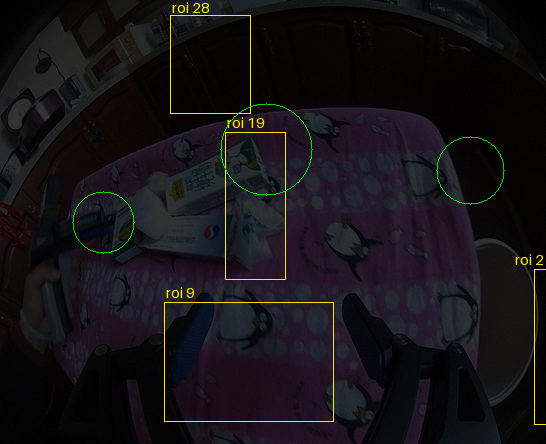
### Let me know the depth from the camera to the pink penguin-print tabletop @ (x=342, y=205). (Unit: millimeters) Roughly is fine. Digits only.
203

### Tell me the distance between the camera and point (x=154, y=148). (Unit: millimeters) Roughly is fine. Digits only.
284

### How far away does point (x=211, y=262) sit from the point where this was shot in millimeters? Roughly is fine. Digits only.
211

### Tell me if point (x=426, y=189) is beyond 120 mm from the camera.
Yep.

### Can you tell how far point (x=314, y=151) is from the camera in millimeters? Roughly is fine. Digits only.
219

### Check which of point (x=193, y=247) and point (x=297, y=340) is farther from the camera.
point (x=193, y=247)

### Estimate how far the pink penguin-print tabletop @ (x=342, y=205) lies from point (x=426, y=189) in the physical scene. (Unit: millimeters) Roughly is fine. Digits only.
99

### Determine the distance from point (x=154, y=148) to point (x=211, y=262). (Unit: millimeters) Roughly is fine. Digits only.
234

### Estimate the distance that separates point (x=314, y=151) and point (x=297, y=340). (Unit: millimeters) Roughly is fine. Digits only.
194

